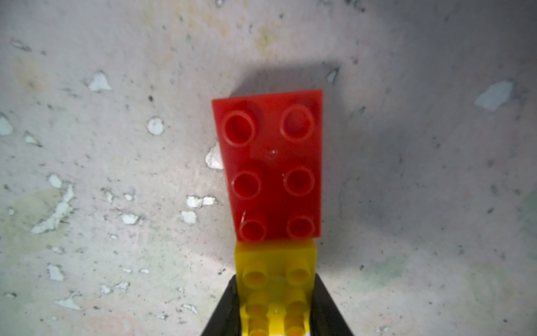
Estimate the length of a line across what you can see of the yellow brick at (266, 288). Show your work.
Physical size ≈ 3.1 cm
Edge pixels: (237, 289), (313, 287)
Size in the image = √((313 − 237)² + (289 − 287)²) = 76 px
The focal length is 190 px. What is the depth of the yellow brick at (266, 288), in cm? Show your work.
Distance from the camera = focal length × physical size / size in the image = 190 × 3.1 / 76 = 7.8 cm
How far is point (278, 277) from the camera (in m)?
0.073
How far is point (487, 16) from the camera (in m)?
0.061
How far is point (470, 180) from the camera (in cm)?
8.0
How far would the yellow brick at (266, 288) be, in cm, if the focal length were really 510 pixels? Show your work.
Distance from the camera = focal length × physical size / size in the image = 510 × 3.1 / 76 = 20.8 cm
